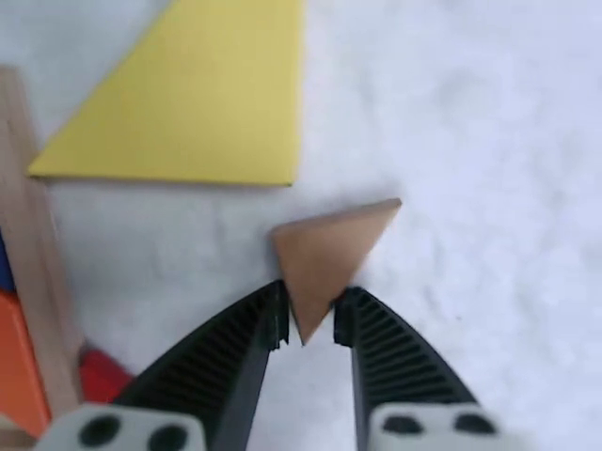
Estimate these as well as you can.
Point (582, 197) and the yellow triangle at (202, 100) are 94 mm apart.
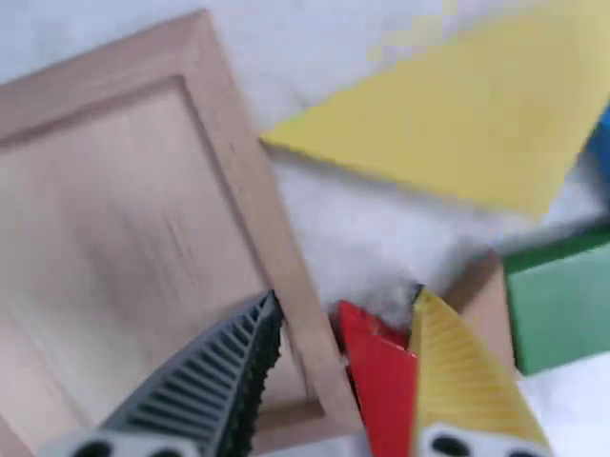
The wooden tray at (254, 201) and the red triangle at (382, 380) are 59 mm apart.
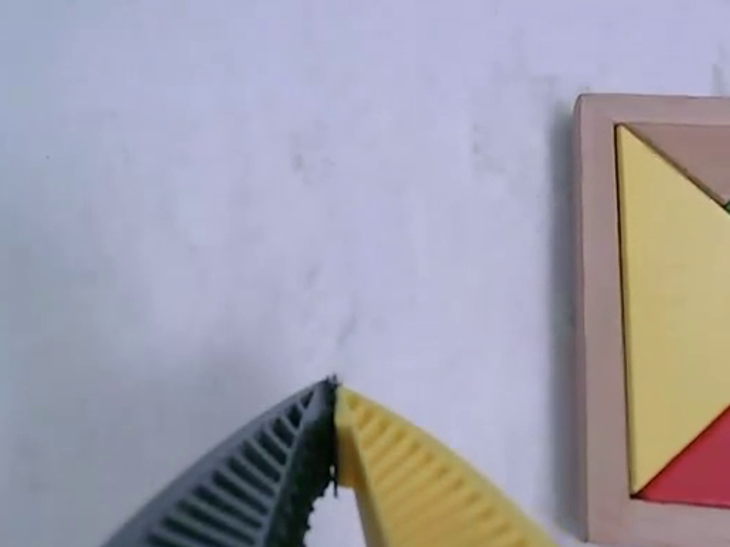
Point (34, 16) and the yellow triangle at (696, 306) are 193 mm apart.
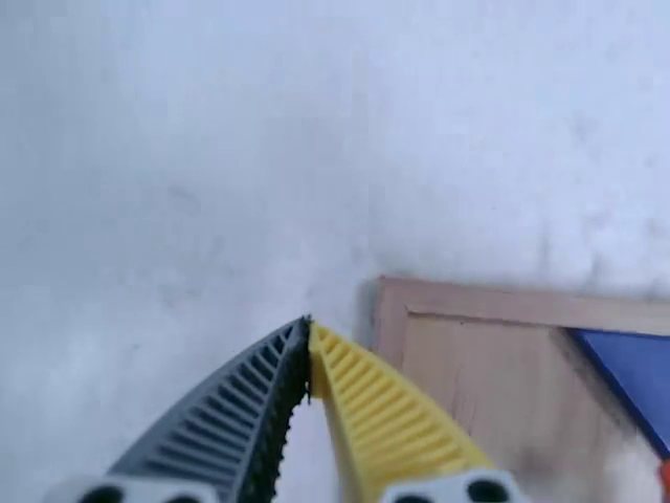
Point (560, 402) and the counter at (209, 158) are 129 mm apart.
